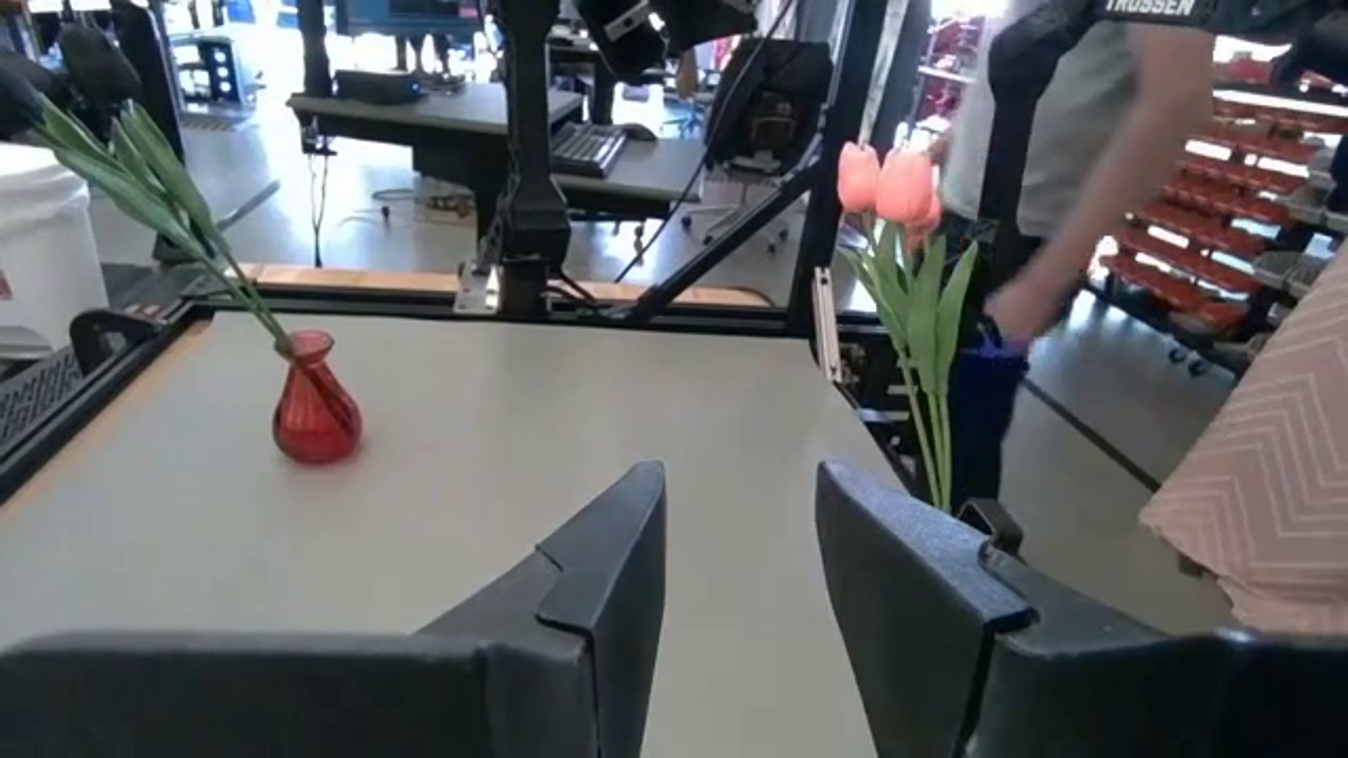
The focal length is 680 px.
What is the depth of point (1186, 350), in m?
3.30
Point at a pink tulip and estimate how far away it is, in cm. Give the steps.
Pixel: (858, 161)
Edge pixels: (859, 146), (859, 211)
Span in the image = 211 − 146 = 65 px
Actual span ≈ 4.4 cm
Depth = focal length × actual span ÷ span in the image = 680 × 4.4 ÷ 65 = 46.0 cm
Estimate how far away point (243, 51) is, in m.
4.71
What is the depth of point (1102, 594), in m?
1.80
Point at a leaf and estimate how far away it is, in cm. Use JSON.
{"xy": [957, 287], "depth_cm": 43.1}
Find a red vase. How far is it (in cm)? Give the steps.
Pixel: (316, 420)
Edge pixels: (316, 331), (316, 464)
Span in the image = 464 − 331 = 133 px
Actual span ≈ 10.9 cm
Depth = focal length × actual span ÷ span in the image = 680 × 10.9 ÷ 133 = 55.7 cm
